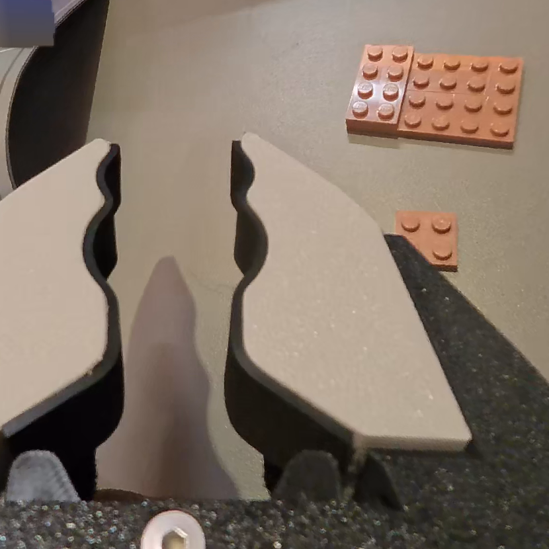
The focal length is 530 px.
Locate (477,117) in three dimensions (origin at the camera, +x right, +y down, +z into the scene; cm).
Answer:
(6.0, -5.1, 17.1)

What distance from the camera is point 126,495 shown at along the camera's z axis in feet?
0.503

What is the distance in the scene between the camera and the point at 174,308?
169 millimetres

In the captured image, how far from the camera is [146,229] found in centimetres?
18.0

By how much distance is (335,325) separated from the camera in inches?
3.25

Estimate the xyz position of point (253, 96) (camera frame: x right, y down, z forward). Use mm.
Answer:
(-9, -69, 192)

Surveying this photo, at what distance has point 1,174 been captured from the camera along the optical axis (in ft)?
0.477

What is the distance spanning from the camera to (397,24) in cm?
19.2

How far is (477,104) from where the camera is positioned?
0.170 metres

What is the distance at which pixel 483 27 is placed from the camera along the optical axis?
0.185 metres

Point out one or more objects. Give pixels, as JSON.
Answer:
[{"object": "loose small plate", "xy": [428, 237]}]
